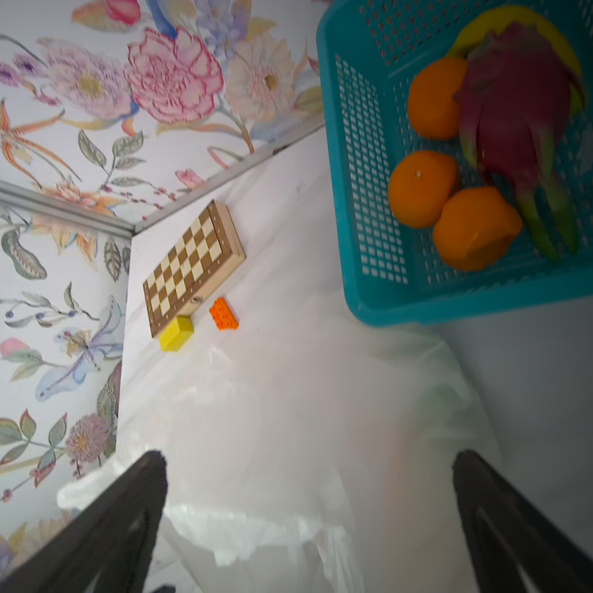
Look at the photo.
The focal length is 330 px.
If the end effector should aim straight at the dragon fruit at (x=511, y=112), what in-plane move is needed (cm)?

Right: 16.8 cm / up: 8.0 cm

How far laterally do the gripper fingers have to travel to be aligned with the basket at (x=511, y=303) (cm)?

Right: 14.3 cm

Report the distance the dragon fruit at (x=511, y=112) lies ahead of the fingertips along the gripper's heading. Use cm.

About 22.9 cm

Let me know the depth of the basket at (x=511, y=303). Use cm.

About 22.6 cm

